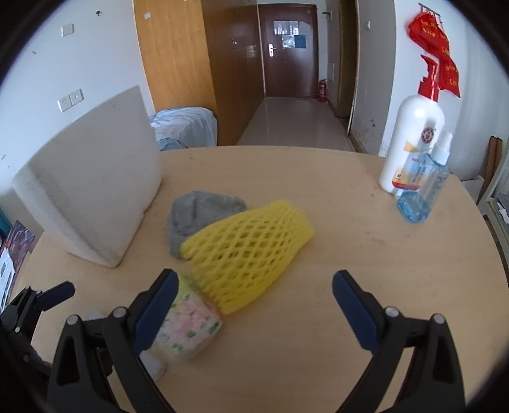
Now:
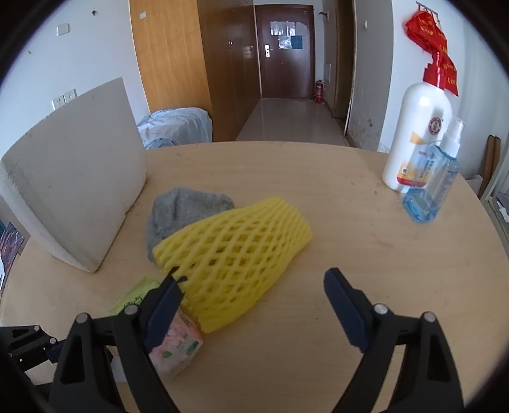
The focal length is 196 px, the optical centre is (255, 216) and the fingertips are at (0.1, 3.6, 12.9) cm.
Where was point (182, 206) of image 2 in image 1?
[200, 207]
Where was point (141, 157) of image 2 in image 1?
[156, 162]
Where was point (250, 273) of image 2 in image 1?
[262, 263]
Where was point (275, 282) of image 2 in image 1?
[283, 272]
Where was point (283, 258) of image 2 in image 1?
[289, 251]
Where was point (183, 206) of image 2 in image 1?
[201, 207]
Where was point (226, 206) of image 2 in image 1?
[240, 207]
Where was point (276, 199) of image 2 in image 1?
[282, 201]
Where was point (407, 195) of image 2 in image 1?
[401, 197]
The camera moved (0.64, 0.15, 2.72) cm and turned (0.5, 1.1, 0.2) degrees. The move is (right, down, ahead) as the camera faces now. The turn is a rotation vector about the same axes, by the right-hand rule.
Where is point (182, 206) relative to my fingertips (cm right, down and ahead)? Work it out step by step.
In image 1: (200, 207)
Lens distortion: too large to triangulate
Depth by eye ≈ 16.8 cm
Right of the camera ≈ -6.6 cm
Down from the camera ≈ -0.9 cm
Offset = (right, down, depth) - fingertips = (-6.6, -0.9, 16.8) - (0.1, 3.6, 12.9) = (-6.7, -4.5, 3.9) cm
Between the fingers? no
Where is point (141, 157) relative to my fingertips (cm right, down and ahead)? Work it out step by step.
In image 1: (156, 162)
Lens distortion: too large to triangulate
Depth by eye ≈ 22.3 cm
Right of the camera ≈ -15.5 cm
Down from the camera ≈ -8.1 cm
Offset = (right, down, depth) - fingertips = (-15.5, -8.1, 22.3) - (0.1, 3.6, 12.9) = (-15.6, -11.7, 9.4) cm
Between the fingers? no
